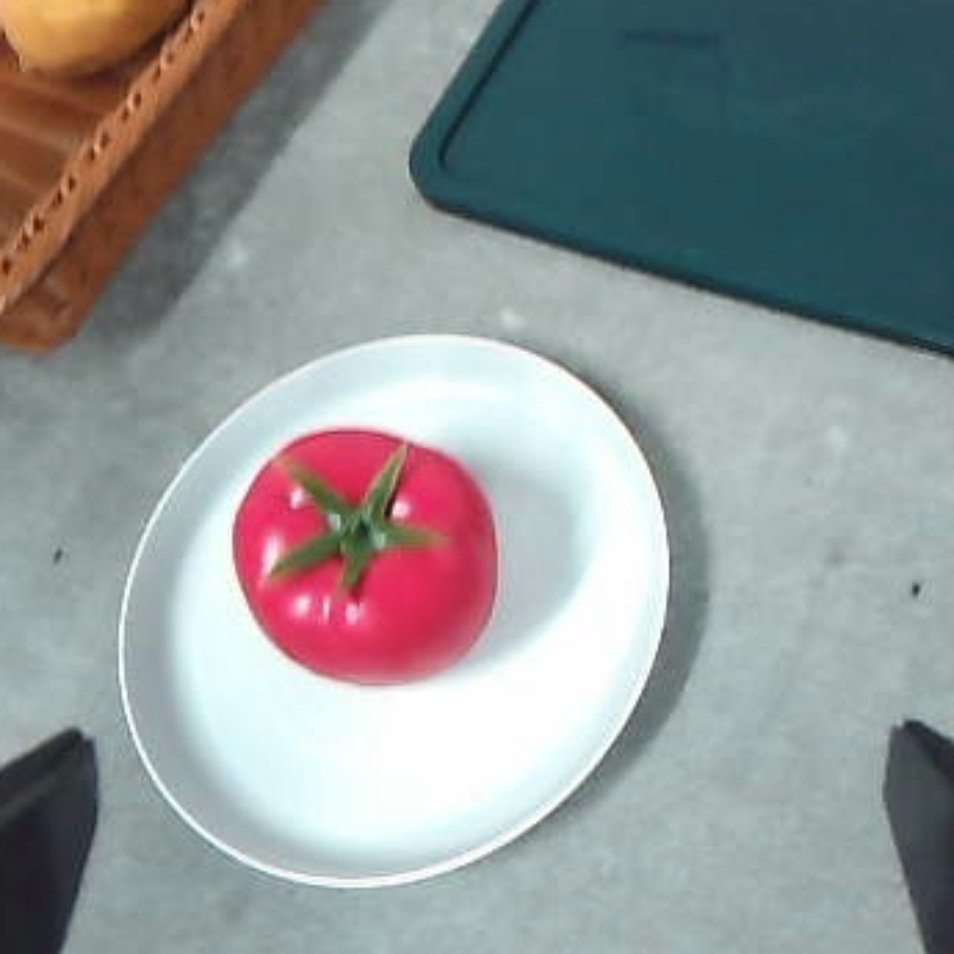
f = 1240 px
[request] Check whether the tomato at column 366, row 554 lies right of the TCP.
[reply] no
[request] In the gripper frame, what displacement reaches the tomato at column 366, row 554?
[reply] left: 3.7 centimeters, down: 8.1 centimeters and forward: 22.0 centimeters
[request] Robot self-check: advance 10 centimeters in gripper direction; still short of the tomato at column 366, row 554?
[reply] yes
